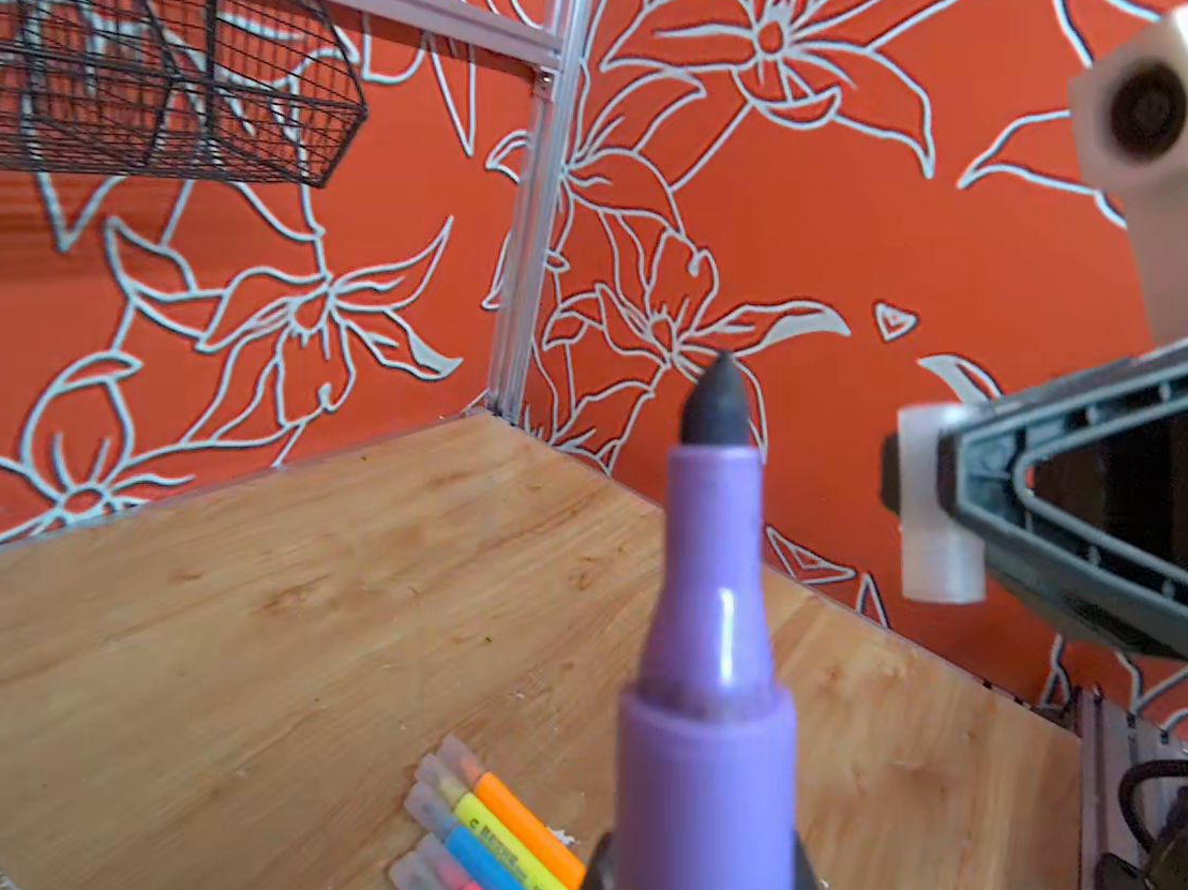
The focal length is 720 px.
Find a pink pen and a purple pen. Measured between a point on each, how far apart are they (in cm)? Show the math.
Pink pen: at (461, 888), depth: about 37.0 cm
Purple pen: at (703, 794), depth: about 5.4 cm
Gap in the image plane: about 21.7 cm
Depth gap = 37.0 - 5.4 = 31.6 cm
Distance = sqrt(gap in the image plane^2 + depth gap^2) = sqrt(21.7^2 + 31.6^2) = 38.3 cm
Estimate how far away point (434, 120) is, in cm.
70.9
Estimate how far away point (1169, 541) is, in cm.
16.2
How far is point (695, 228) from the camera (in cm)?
78.7
